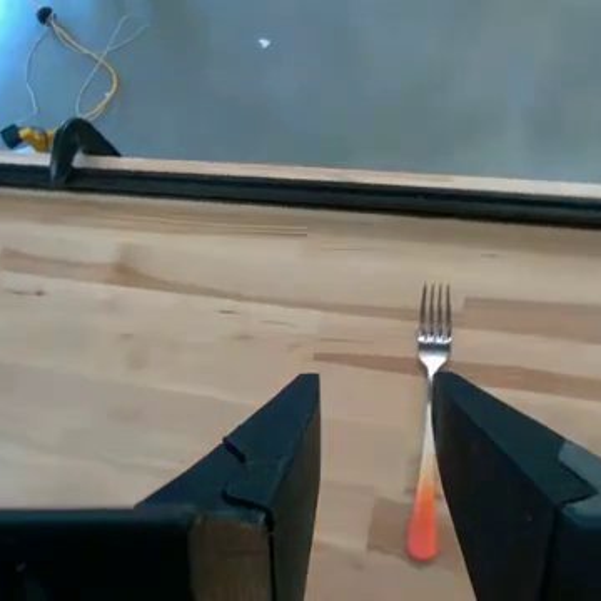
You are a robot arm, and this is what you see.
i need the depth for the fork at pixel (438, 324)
Roughly 44.3 cm.
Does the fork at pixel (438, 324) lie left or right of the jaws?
Right.
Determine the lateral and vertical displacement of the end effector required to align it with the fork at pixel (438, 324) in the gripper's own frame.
Right: 7.9 cm / down: 11.7 cm.
